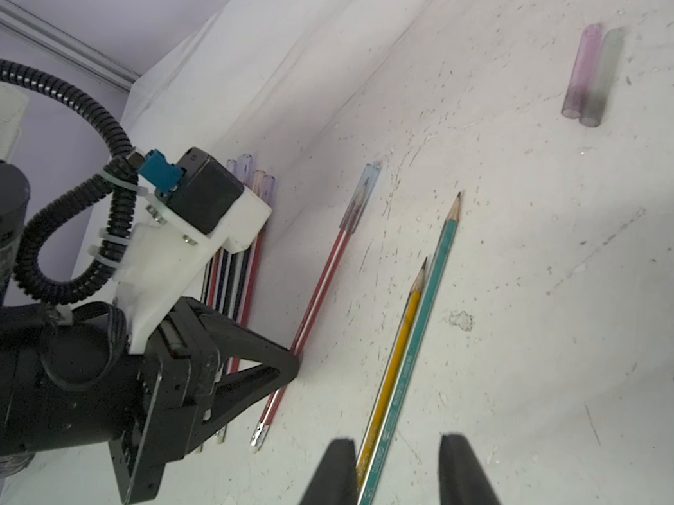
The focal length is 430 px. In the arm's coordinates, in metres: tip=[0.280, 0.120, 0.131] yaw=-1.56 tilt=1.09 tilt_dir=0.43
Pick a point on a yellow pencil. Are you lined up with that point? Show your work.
Yellow pencil: at (419, 283)
Where the gripper would land, going straight down: (571, 460)
Error right in the image ≈ -0.067 m
Error up in the image ≈ 0.082 m
Image right, in the arm's axes = (cos(yaw), sin(yaw)) = (cos(-1.56), sin(-1.56)) = (0.011, -1.000)
Image up, in the arm's axes = (-sin(yaw), cos(yaw)) = (1.000, 0.011)
Move = error right · image right + error up · image up = -0.067 · (0.011, -1.000) + 0.082 · (1.000, 0.011) = (0.081, 0.068) m
Goal = tip + move = (0.280, 0.120) + (0.081, 0.068) = (0.361, 0.188) m
Distance to move = √(0.081² + 0.068²) = 0.106 m
Lined up (within 0.02 m)? 0.106 ≥ 0.02, so no
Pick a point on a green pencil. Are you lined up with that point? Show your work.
Green pencil: at (453, 216)
Where the gripper would land, going straight down: (571, 460)
Error right in the image ≈ -0.043 m
Error up in the image ≈ 0.113 m
Image right, in the arm's axes = (cos(yaw), sin(yaw)) = (cos(-1.56), sin(-1.56)) = (0.011, -1.000)
Image up, in the arm's axes = (-sin(yaw), cos(yaw)) = (1.000, 0.011)
Move = error right · image right + error up · image up = -0.043 · (0.011, -1.000) + 0.113 · (1.000, 0.011) = (0.113, 0.044) m
Goal = tip + move = (0.280, 0.120) + (0.113, 0.044) = (0.393, 0.164) m
Distance to move = √(0.113² + 0.044²) = 0.121 m
Lined up (within 0.02 m)? 0.121 ≥ 0.02, so no
